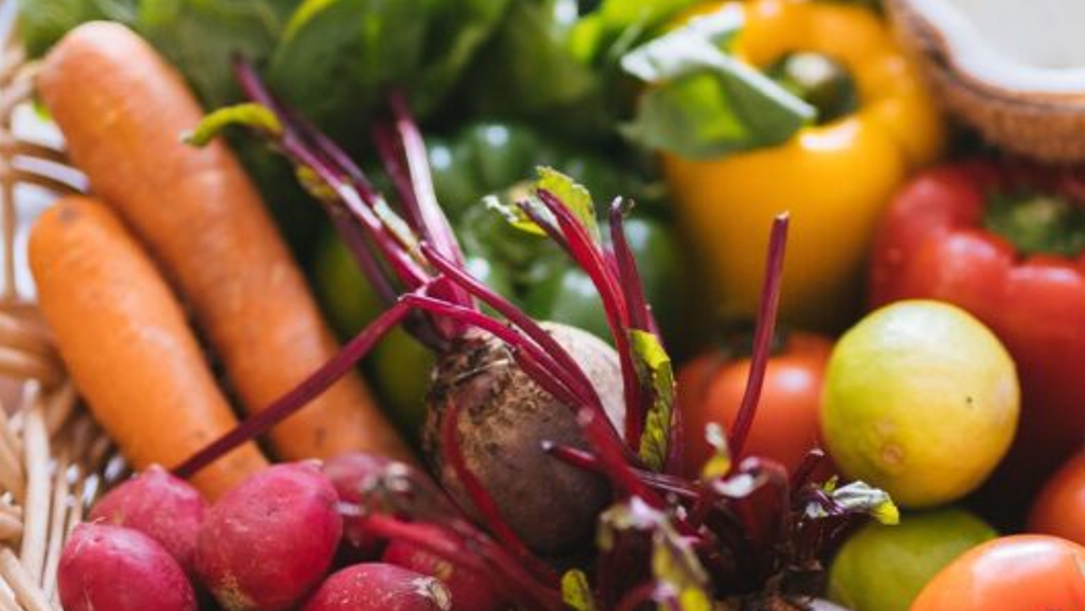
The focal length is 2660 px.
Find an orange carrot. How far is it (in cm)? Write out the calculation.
Location: (208, 232)
Edges: (72, 31), (396, 456)
Span in pixels = sqrt((396 - 72)^2 + (456 - 31)^2) = 534 px
True span: about 13.2 cm
Depth = focal length * true span / span in pixels = 2660 * 13.2 / 534 = 65.8 cm
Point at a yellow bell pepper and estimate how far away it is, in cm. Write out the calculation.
Location: (807, 167)
Edges: (751, 312), (868, 11)
Span in pixels = sqrt((868 - 751)^2 + (312 - 11)^2) = 323 px
True span: about 8.3 cm
Depth = focal length * true span / span in pixels = 2660 * 8.3 / 323 = 68.4 cm
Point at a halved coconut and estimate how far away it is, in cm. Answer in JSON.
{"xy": [1077, 3], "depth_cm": 69.4}
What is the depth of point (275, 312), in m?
0.66
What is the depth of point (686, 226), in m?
0.69
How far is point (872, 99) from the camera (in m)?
0.69
